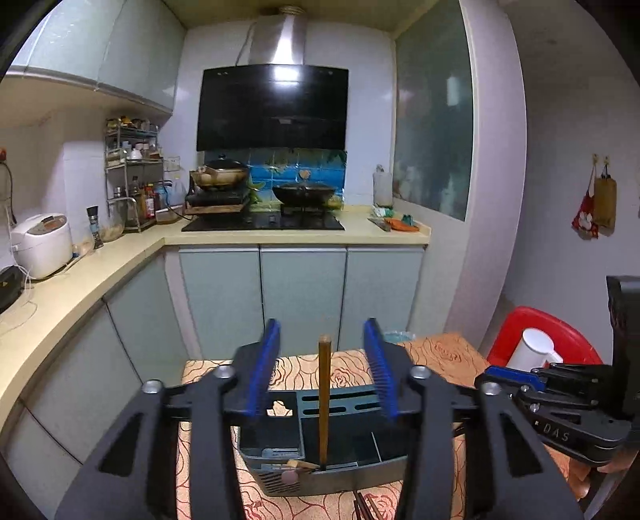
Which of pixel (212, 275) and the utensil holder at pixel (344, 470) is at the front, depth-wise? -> The utensil holder at pixel (344, 470)
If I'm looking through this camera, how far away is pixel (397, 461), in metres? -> 0.186m
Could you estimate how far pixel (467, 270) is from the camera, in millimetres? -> 832mm
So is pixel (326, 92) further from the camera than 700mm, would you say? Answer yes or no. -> Yes
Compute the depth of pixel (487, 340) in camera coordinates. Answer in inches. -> 58.8in
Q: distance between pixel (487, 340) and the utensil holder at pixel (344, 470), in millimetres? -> 1848mm
